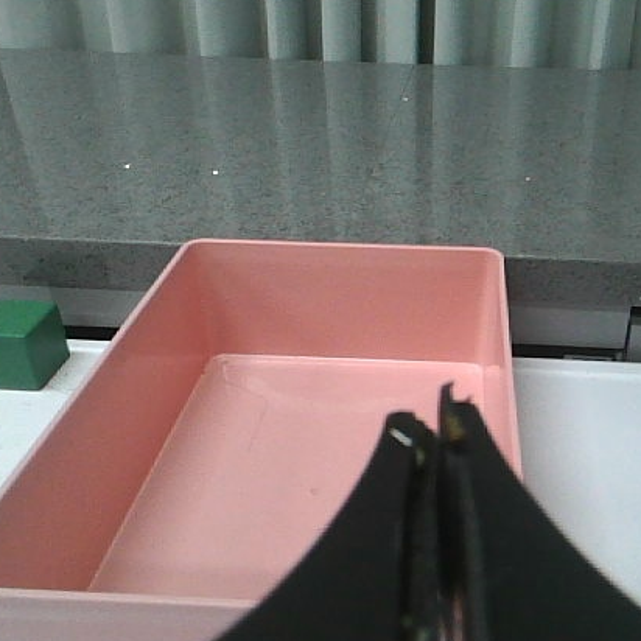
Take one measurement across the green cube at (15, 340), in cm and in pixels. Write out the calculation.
Actual size ≈ 6.7 cm
Endpoints: (15, 301), (15, 388)
Size in pixels = 388 − 301 = 87 px
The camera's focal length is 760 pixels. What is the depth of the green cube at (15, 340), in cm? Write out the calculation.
Distance = focal length × actual size / size in pixels = 760 × 6.7 / 87 = 58.5 cm
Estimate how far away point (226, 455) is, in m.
0.514
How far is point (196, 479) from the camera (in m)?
0.493
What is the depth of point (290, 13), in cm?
115.4
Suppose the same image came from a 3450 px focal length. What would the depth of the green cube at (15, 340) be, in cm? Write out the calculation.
Distance = focal length × actual size / size in pixels = 3450 × 6.7 / 87 = 265.7 cm
